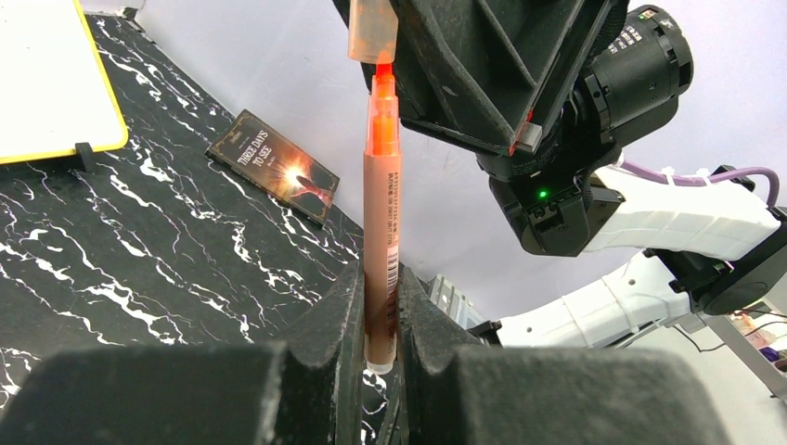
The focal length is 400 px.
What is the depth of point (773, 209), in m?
0.343
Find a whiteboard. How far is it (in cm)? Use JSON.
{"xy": [58, 102], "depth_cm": 39.9}
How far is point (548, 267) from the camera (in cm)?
73.3
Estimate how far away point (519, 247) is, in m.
0.732
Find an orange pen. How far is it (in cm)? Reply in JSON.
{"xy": [383, 153], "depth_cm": 10.8}
